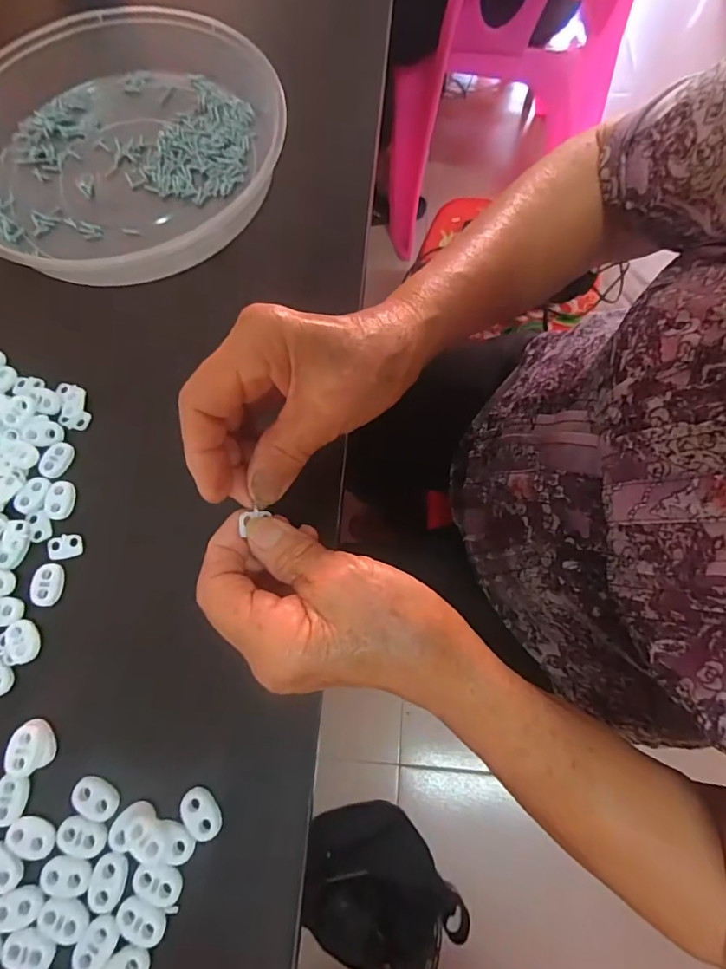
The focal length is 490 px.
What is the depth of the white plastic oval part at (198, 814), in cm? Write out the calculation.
Endpoints: (188, 791), (215, 837)
Actual size ~ 2.5 cm
Size in pixels = sqrt((215 - 188)**2 + (837 - 791)**2) = 53 px
Distance from the camera = focal length * actual size / size in pixels = 490 * 2.5 / 53 = 23.1 cm
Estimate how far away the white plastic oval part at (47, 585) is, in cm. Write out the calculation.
Endpoints: (47, 563), (47, 607)
Actual size ~ 2.4 cm
Size in pixels = 607 - 563 = 44 px
Distance from the camera = focal length * actual size / size in pixels = 490 * 2.4 / 44 = 26.7 cm
